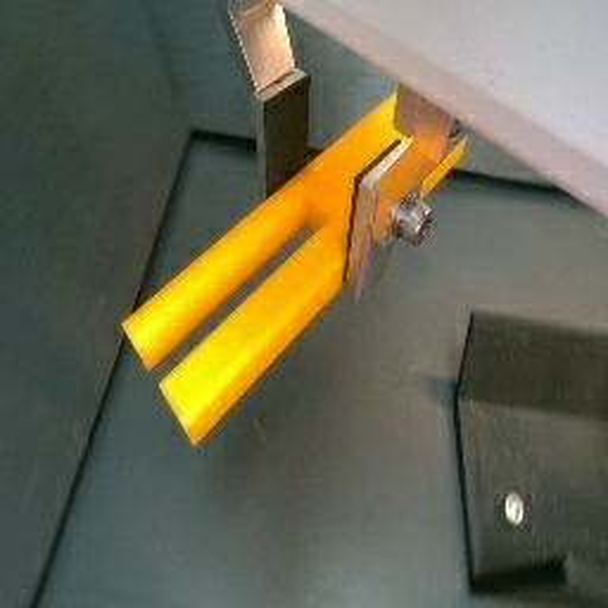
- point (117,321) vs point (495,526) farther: Point (117,321)
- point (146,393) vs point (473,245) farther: Point (473,245)
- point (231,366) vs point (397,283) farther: Point (397,283)
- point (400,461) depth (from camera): 211 mm
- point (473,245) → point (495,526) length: 150 mm
